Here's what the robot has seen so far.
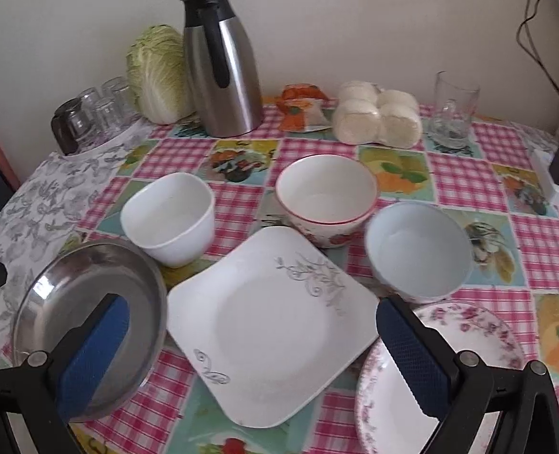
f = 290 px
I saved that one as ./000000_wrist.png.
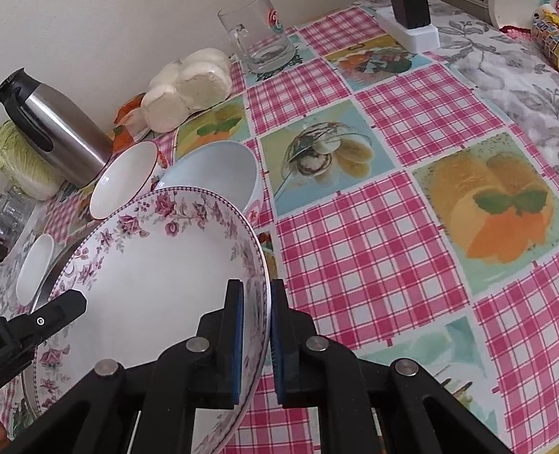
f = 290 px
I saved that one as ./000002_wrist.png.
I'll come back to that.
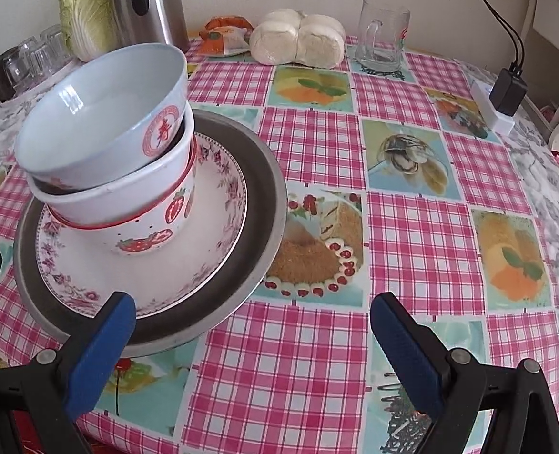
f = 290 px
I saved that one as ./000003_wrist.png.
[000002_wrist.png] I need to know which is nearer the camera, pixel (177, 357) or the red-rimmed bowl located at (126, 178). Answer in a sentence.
Pretty sure it's pixel (177, 357).
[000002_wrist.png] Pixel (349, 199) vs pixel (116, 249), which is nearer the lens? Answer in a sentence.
That would be pixel (116, 249).
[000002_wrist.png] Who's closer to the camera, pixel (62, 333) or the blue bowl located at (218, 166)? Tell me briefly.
Pixel (62, 333).
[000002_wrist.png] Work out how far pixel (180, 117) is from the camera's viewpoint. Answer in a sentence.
That's 16.2 in.
